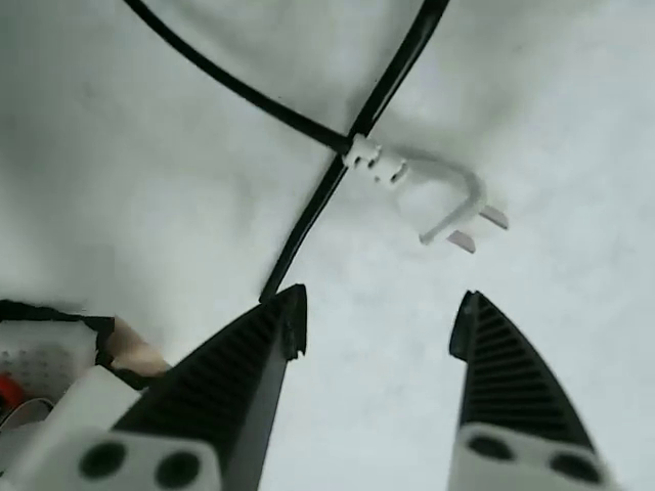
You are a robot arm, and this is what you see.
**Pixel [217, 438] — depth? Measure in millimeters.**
80 millimeters.

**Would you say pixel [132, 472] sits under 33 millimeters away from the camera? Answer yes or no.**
No.

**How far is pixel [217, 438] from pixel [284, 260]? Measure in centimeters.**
9.2 centimeters.

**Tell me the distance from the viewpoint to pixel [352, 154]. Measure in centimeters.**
14.0 centimeters.

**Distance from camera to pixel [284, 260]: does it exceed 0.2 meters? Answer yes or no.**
No.

